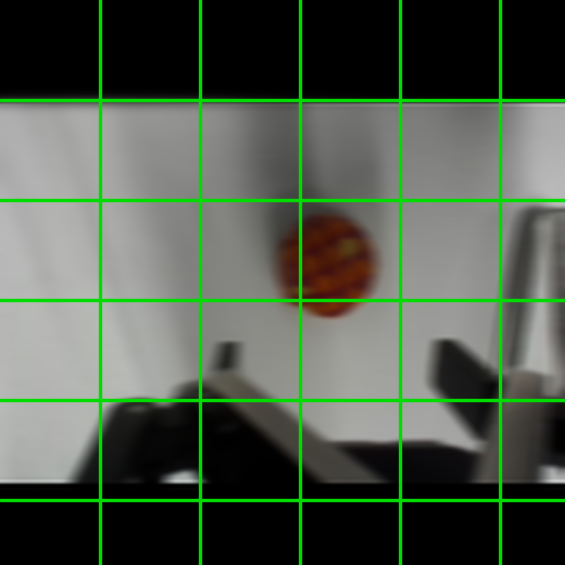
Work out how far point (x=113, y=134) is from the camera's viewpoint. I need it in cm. Around 23.8 centimeters
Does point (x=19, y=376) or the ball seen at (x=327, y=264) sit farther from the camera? Point (x=19, y=376)
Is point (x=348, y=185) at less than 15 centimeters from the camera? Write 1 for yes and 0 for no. 0
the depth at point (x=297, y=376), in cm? Around 29.2 centimeters
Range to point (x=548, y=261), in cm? Around 27.8 centimeters
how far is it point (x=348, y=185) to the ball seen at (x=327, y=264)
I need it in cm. Around 6.9 centimeters
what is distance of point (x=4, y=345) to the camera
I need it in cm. Around 27.1 centimeters
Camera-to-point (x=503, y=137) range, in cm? Around 25.4 centimeters
